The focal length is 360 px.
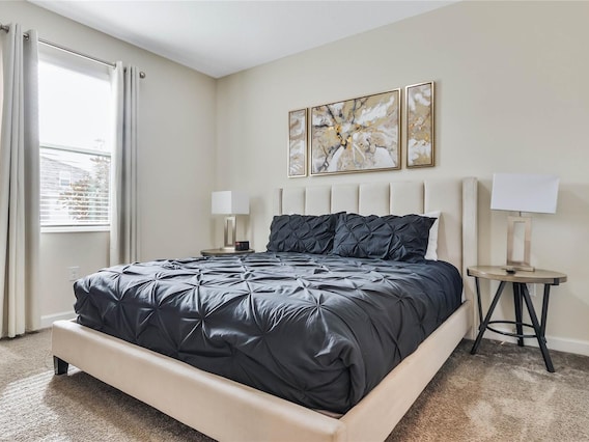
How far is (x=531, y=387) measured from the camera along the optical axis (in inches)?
75.4

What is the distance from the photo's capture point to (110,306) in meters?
1.84

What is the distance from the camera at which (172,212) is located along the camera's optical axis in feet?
13.5

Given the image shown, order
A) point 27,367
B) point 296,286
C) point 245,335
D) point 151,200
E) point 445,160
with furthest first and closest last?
point 151,200, point 445,160, point 27,367, point 296,286, point 245,335

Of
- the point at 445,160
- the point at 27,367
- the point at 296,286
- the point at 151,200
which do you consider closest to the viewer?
the point at 296,286

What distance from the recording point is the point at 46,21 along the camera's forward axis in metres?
3.11

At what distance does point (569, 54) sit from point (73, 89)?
402 cm

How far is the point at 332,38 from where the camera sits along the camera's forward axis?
11.6 ft

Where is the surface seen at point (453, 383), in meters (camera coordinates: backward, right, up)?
(-1.96, 0.88, -0.90)

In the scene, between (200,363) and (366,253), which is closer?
(200,363)

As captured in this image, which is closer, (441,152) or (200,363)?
(200,363)

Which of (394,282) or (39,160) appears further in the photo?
(39,160)

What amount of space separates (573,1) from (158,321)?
10.8 feet

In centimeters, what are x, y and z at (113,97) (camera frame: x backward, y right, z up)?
(-352, -174, 119)

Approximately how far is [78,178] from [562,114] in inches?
156

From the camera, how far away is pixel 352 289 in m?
1.50

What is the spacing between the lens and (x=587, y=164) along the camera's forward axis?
2384mm

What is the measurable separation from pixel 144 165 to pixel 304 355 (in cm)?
332

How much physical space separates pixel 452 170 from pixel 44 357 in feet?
10.7

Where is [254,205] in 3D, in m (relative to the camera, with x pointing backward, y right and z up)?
(-4.20, -0.46, 0.17)

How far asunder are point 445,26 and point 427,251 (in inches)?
73.6

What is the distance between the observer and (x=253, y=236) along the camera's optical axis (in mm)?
4191

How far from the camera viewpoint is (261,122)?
4173mm
